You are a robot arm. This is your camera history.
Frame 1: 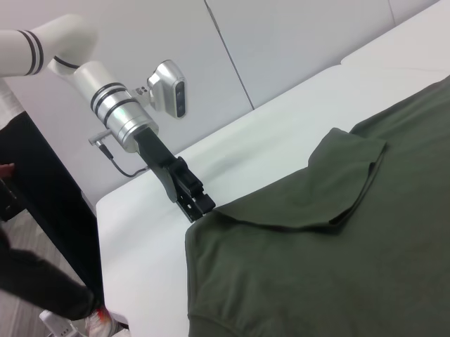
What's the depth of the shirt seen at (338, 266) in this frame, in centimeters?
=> 39.4
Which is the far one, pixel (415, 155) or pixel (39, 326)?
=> pixel (39, 326)
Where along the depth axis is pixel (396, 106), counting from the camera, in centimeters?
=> 63.5
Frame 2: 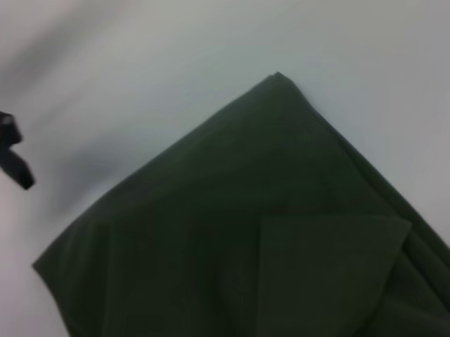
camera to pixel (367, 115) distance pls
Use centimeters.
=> 31.1
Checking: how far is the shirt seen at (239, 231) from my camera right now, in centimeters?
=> 29.1
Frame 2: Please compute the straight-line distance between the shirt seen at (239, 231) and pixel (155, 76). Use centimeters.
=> 16.5
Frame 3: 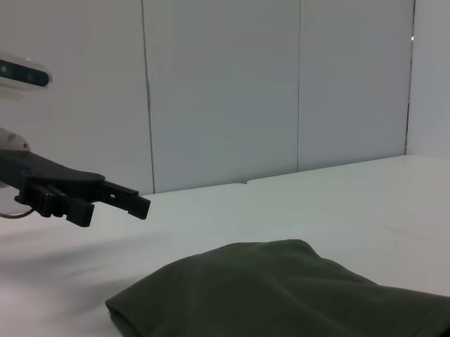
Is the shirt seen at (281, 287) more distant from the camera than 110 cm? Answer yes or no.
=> No.
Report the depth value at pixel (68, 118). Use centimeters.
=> 79.7
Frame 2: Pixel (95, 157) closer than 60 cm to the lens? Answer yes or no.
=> Yes.
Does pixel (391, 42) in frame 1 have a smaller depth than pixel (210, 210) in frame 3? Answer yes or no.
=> No.
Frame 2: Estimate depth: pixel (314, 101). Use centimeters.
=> 32.7
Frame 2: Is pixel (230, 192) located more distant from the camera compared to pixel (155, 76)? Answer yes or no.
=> No.
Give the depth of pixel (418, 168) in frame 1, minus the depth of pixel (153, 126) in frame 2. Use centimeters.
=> 12.7
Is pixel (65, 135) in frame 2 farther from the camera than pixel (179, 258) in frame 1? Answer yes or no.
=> No.
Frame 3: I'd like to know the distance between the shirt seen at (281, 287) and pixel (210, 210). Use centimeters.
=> 33.5
